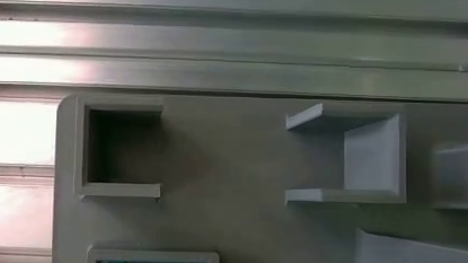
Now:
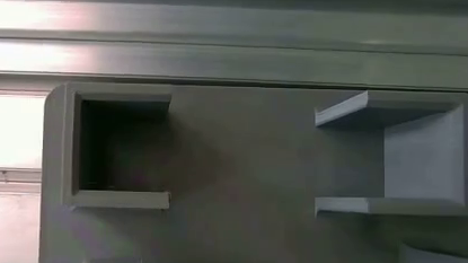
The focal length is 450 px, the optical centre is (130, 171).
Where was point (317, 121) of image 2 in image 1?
[287, 125]
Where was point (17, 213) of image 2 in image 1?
[33, 202]
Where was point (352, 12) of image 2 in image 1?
[319, 32]
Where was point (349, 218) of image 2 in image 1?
[314, 207]
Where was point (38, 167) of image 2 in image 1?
[51, 164]
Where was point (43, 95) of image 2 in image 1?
[56, 102]
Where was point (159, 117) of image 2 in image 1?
[154, 123]
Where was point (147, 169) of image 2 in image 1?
[143, 166]
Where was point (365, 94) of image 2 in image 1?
[321, 104]
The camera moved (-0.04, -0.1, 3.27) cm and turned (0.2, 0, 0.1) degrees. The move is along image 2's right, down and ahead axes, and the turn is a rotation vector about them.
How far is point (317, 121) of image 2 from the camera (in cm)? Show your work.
Match in image 1: (287, 125)
Lens distortion: small
With the camera's turn undone = (287, 125) rotated by (-0.2, 0, -0.1) degrees = (287, 126)
Disparity in x = 287 - 317 = -30 px
Pixels from centre = 287 - 130 = 157 px
Depth = (focal length × move right - pixels from centre × move ahead) / disparity = (450 × (-0.04) - 157 × 3.27) / (-30) = (-18 - 513.39) / (-30) = -531.39 / (-30) = 17.7 cm
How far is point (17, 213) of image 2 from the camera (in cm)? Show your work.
Match in image 1: (33, 202)
Lens distortion: small
With the camera's turn undone = (33, 202) rotated by (-0.2, 0, -0.1) degrees = (33, 204)
Disparity in x = 33 - 17 = 16 px
Pixels from centre = 33 - 130 = -97 px
Depth = (focal length × move right - pixels from centre × move ahead) / disparity = (450 × (-0.04) - (-97) × 3.27) / 16 = (-18 - (-317.19)) / 16 = 299.19 / 16 = 18.7 cm
